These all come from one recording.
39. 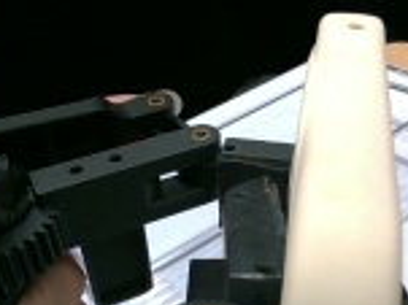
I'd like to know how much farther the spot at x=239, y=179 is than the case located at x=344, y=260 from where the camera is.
3.2 inches.
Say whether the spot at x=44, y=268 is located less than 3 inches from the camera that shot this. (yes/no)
No.
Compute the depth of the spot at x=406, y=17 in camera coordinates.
61.7 inches.
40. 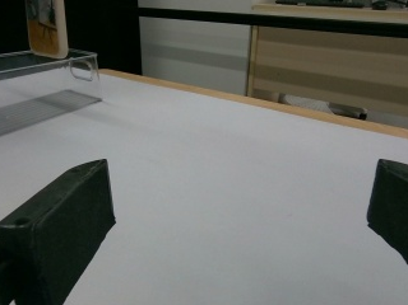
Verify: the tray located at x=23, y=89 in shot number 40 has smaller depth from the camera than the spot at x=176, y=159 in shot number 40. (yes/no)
No.
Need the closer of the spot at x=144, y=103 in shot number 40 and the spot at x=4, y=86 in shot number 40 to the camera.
The spot at x=4, y=86 in shot number 40.
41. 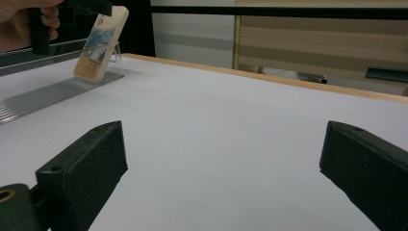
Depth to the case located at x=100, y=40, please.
16.6 inches.
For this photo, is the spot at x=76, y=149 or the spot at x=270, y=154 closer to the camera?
The spot at x=76, y=149.
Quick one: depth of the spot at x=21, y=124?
11.6 inches.
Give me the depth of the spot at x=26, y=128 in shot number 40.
14.3 inches.
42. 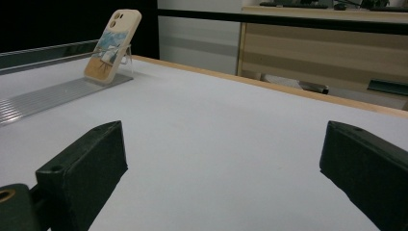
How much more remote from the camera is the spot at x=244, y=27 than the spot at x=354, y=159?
53.2 inches.
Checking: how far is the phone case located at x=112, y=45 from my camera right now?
16.7 inches.
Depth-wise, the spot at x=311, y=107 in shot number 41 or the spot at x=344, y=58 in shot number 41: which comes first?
The spot at x=311, y=107 in shot number 41.
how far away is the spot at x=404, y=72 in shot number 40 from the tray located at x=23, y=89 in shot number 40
54.4 inches.
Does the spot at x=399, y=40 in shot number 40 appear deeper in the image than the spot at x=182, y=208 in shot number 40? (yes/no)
Yes.
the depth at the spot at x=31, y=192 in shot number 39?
5.6 inches.
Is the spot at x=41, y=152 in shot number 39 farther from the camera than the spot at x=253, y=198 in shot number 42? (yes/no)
No.
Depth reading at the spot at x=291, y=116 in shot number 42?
12.8 inches.
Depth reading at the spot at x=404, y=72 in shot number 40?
45.5 inches.
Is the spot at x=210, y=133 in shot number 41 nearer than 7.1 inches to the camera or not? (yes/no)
No.
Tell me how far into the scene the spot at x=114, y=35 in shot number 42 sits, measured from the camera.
17.0 inches.
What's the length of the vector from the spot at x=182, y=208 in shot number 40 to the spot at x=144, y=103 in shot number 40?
10.5 inches.
